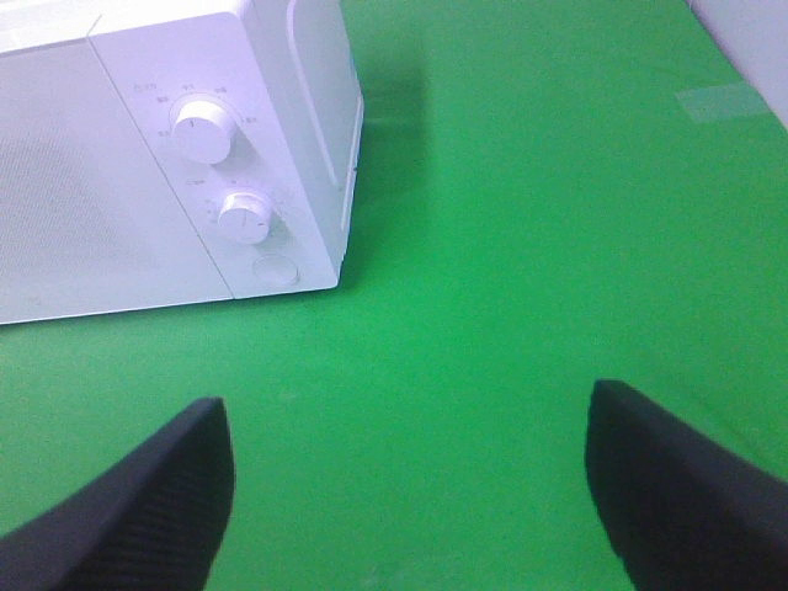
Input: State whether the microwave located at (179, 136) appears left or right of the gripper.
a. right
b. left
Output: b
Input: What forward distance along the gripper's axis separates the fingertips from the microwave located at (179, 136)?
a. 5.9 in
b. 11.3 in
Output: b
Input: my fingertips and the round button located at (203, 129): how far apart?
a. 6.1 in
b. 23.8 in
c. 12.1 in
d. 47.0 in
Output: c
